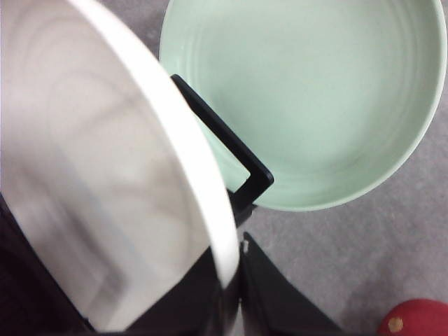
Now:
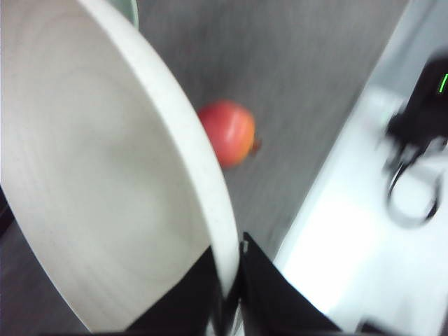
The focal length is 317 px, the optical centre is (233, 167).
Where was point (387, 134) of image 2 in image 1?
out of view
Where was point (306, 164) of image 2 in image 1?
out of view
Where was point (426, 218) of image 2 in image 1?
out of view
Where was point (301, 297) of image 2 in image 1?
on the gripper
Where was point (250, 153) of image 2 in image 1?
out of view
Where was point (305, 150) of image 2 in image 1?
out of view
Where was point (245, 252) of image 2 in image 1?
on the gripper
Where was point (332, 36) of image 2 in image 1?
out of view
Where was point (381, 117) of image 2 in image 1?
out of view
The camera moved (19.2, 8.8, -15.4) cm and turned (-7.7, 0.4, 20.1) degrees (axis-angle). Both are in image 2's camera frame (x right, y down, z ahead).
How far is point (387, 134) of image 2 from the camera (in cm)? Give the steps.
Same point in image 1: out of view, so can't triangulate
Depth ≈ 46.6 cm
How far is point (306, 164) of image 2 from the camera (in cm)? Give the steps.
Same point in image 1: out of view, so can't triangulate
Depth ≈ 43.7 cm
